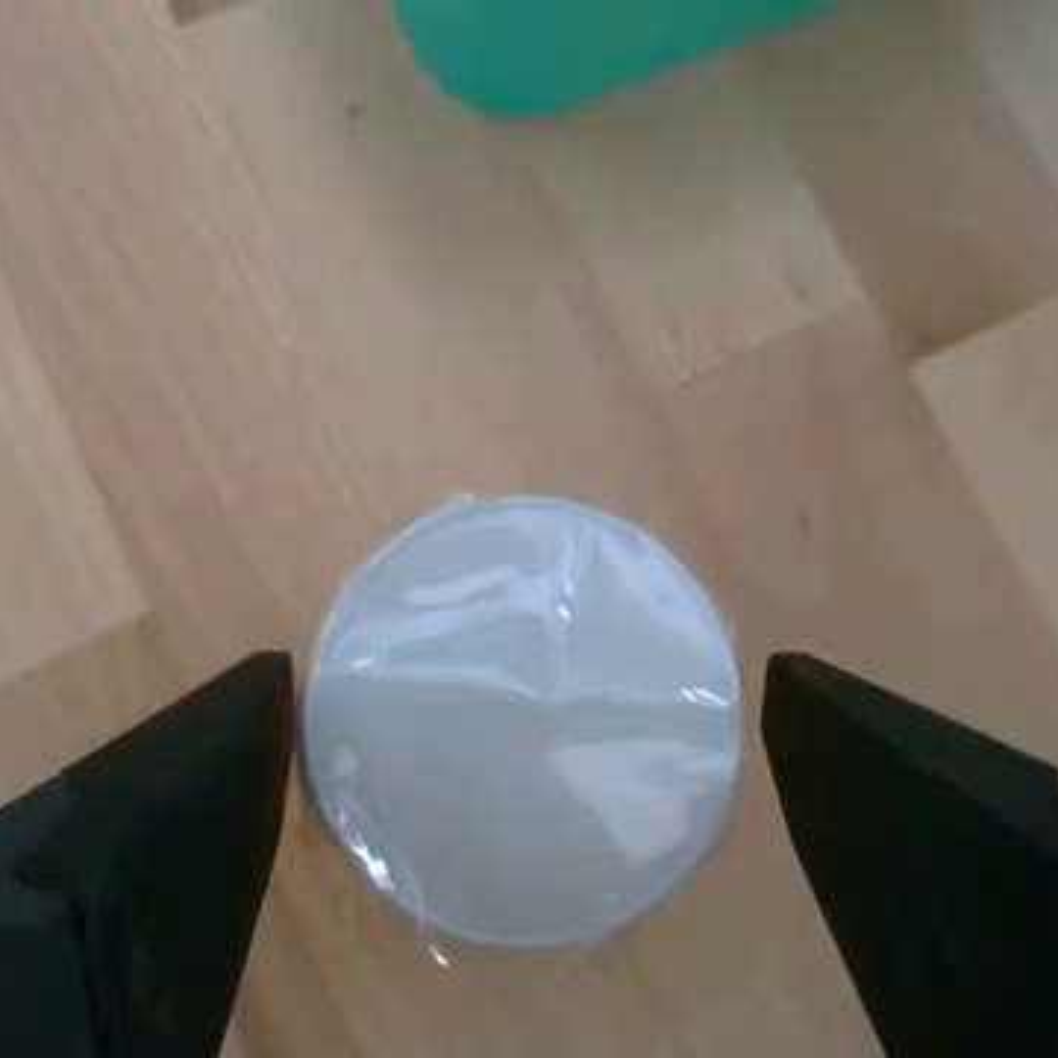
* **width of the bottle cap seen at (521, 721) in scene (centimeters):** 4.5
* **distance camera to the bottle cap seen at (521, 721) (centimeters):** 9.5
